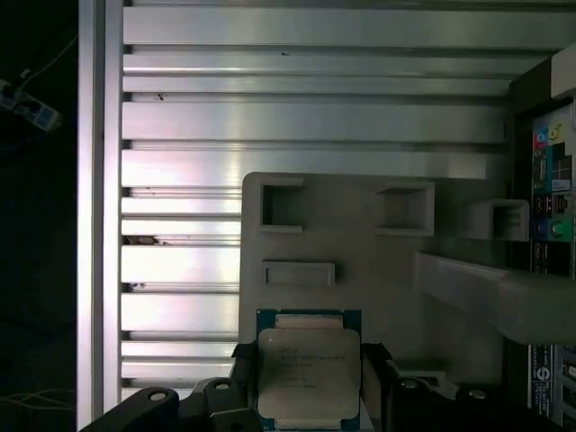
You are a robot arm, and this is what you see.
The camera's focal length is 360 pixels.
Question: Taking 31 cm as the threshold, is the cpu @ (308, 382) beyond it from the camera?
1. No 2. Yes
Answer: 1. No

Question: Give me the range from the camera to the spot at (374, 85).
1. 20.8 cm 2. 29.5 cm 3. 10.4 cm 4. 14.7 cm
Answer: 2. 29.5 cm

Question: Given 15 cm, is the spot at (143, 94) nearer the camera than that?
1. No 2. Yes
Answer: 1. No

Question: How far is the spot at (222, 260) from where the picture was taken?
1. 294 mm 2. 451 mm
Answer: 1. 294 mm

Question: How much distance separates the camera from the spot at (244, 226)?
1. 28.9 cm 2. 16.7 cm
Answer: 1. 28.9 cm

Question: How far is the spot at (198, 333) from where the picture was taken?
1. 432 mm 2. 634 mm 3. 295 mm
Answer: 3. 295 mm

